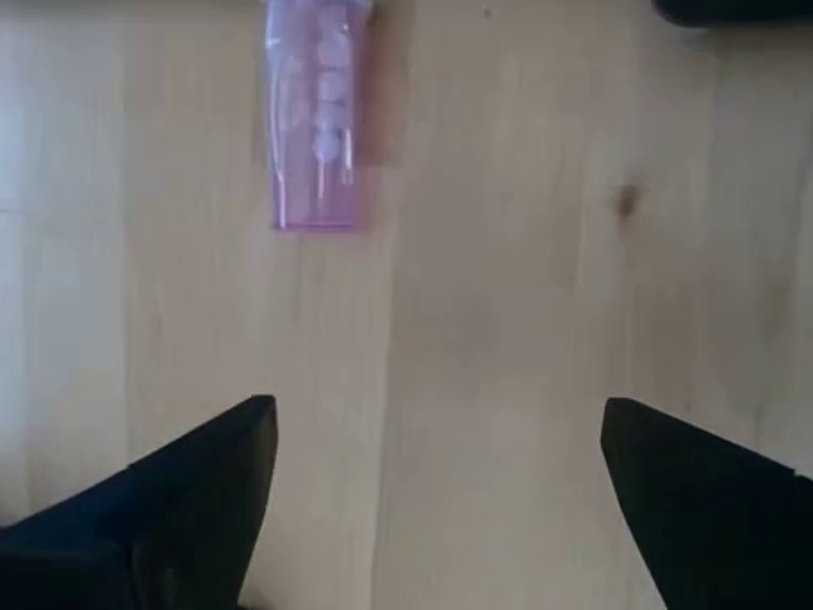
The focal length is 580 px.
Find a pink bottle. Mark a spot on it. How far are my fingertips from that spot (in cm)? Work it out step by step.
Where the fingertips would meet: at (450, 415), depth: about 10.9 cm
Pink bottle: at (316, 25), depth: about 14.3 cm
Forward = object depth - fingertip depth = 14.3 - 10.9 = 3.4 cm
Right of the fingertips: about -3.0 cm
Down from the fingertips: about -9.1 cm
Distance = sqrt(forward^2 + right^2 + down^2) = sqrt(3.4^2 + (-3.0)^2 + (-9.1)^2) = 10.2 cm
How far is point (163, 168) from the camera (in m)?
0.187
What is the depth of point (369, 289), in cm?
16.7
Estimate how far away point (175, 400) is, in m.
0.197
